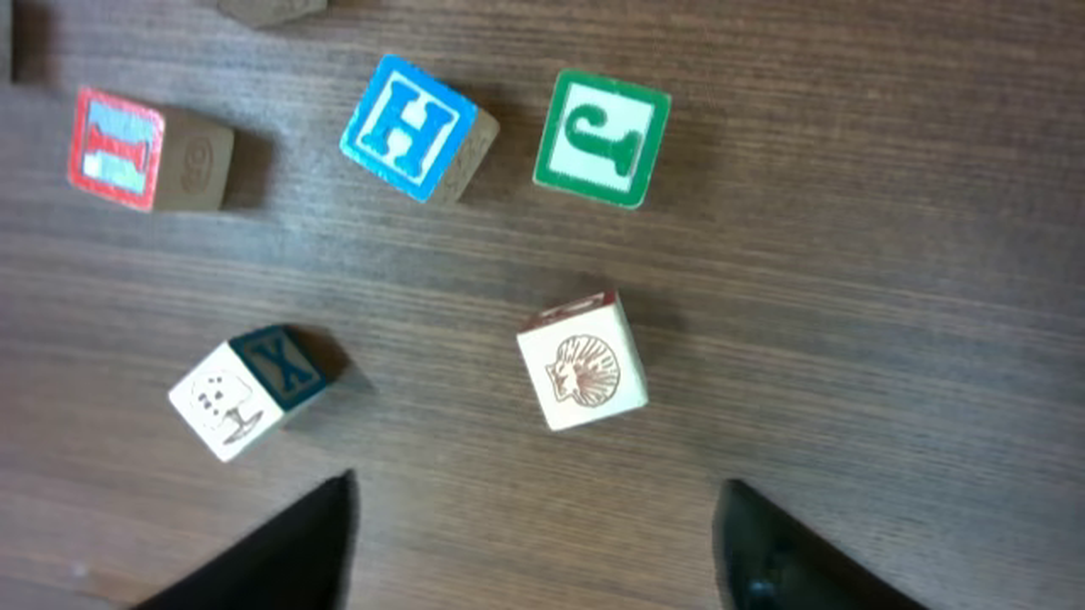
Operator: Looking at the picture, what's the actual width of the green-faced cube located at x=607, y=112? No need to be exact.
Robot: 3 cm
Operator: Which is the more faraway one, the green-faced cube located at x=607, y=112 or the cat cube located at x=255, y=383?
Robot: the cat cube
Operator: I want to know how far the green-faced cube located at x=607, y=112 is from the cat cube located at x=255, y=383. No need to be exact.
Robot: 13 cm
